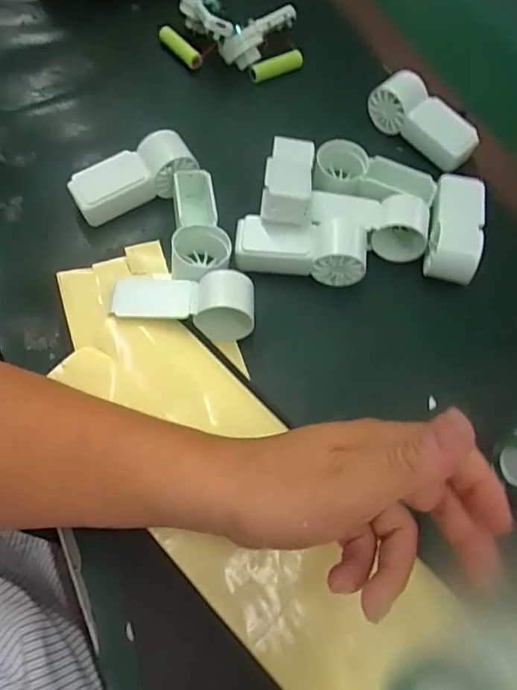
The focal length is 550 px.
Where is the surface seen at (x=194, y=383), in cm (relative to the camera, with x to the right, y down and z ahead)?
(-4.0, 2.4, 34.5)

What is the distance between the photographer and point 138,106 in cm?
50.9

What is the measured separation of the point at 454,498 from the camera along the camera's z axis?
0.26 meters

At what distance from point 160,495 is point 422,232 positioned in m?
0.27

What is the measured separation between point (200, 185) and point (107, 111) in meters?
0.16

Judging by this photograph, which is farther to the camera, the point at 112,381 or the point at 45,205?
the point at 45,205

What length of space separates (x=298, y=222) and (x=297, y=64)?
0.688 feet

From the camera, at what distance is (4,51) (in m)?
0.51

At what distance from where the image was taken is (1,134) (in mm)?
445

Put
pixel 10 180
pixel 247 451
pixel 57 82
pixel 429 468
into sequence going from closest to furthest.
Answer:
pixel 429 468
pixel 247 451
pixel 10 180
pixel 57 82

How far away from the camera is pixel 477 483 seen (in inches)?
10.03

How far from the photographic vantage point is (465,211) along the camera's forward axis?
0.40m

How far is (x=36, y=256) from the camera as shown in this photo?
40.3cm

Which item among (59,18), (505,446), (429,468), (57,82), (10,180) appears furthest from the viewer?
(59,18)

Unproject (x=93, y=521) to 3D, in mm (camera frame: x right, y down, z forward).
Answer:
(-84, 90, 280)

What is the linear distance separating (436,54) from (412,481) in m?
1.15

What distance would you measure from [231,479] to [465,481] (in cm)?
11.0

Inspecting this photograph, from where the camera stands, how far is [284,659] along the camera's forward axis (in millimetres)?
288

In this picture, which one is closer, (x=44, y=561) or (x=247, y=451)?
(x=247, y=451)

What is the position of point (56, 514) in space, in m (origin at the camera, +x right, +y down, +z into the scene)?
(-0.102, 0.086, 0.278)

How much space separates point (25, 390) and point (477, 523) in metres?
0.24

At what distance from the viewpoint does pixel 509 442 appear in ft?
1.10
